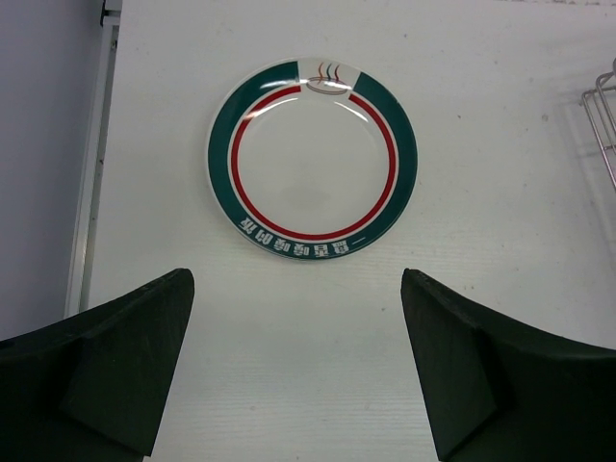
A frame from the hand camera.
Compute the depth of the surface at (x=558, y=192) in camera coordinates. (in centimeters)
39.5 cm
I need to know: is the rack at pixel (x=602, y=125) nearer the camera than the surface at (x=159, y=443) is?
Nope
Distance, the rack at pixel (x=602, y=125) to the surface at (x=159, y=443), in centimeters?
55.9 cm
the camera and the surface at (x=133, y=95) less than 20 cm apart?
Nope
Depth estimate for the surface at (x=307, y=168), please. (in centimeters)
37.3 cm
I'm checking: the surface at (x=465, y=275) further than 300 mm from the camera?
Yep
